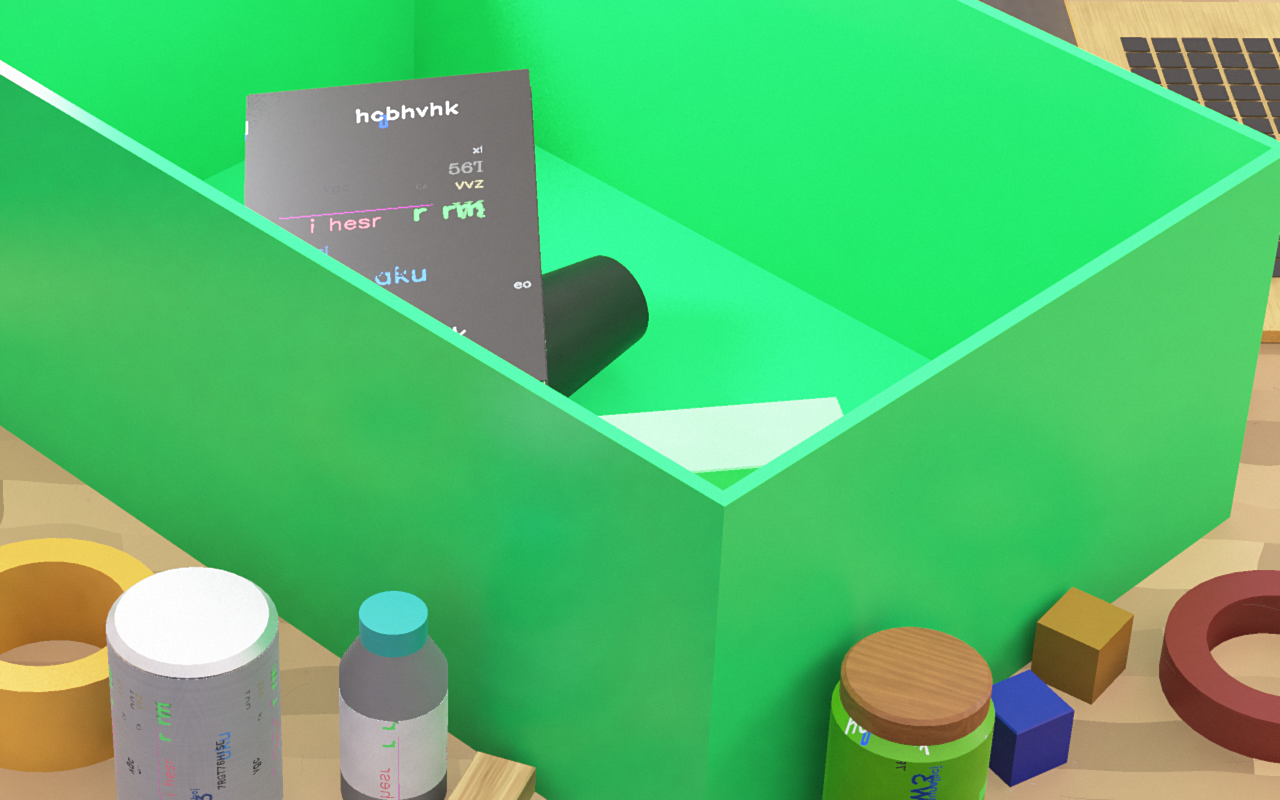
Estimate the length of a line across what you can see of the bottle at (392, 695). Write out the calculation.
Real size ≈ 4.7 cm
Endpoints: (339, 695), (447, 695)
Size in pixels = 447 − 339 = 108 px
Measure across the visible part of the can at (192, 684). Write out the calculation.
Real size ≈ 7.2 cm
Endpoints: (110, 687), (279, 682)
Size in pixels = √((279 − 110)² + (687 − 682)²) = 169 px
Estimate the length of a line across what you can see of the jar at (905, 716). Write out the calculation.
Real size ≈ 7.0 cm
Endpoints: (831, 710), (993, 724)
Size in pixels = √((993 − 831)² + (724 − 710)²) = 163 px
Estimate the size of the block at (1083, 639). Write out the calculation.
Real size ≈ 4.7 cm
Endpoints: (1061, 690), (1101, 600)
Size in pixels = √((1101 − 1061)² + (690 − 600)²) = 98 px
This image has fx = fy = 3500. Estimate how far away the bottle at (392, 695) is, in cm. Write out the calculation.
Distance from the camera = focal length × real size / size in pixels = 3500 × 4.7 / 108 = 152.3 cm
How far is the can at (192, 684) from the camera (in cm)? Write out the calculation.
Distance from the camera = focal length × real size / size in pixels = 3500 × 7.2 / 169 = 149.1 cm
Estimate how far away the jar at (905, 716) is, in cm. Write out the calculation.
Distance from the camera = focal length × real size / size in pixels = 3500 × 7.0 / 163 = 150.3 cm
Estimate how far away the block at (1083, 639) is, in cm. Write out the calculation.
Distance from the camera = focal length × real size / size in pixels = 3500 × 4.7 / 98 = 167.9 cm
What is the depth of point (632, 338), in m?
1.826
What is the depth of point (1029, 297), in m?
1.803
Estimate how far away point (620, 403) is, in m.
1.832
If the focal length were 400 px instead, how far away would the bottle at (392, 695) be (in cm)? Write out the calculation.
Distance from the camera = focal length × real size / size in pixels = 400 × 4.7 / 108 = 17.4 cm
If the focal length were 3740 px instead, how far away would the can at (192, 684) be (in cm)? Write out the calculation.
Distance from the camera = focal length × real size / size in pixels = 3740 × 7.2 / 169 = 159.3 cm
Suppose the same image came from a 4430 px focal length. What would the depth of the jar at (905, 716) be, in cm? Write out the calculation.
Distance from the camera = focal length × real size / size in pixels = 4430 × 7.0 / 163 = 190.2 cm
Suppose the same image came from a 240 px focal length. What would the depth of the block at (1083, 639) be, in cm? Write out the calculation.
Distance from the camera = focal length × real size / size in pixels = 240 × 4.7 / 98 = 11.5 cm
